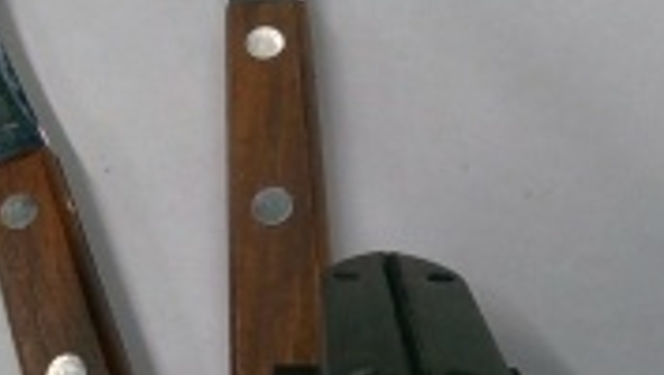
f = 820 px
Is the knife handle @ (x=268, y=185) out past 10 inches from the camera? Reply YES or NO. NO
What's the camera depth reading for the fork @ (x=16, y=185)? roughly 5.0 inches
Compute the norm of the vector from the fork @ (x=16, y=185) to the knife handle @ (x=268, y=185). roughly 1.6 inches
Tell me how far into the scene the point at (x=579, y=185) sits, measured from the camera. roughly 4.9 inches
